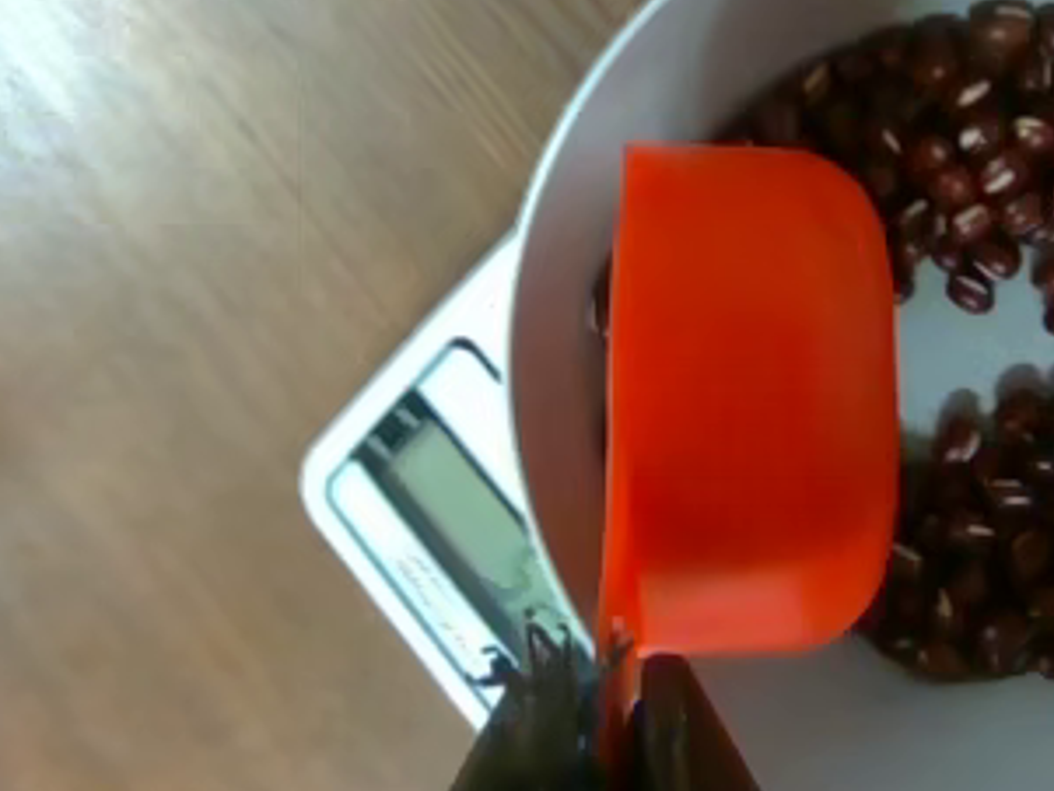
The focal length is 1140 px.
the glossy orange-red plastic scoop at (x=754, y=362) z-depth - 0.108 meters
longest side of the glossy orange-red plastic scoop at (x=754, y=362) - 0.051 meters
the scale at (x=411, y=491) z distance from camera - 0.231 meters
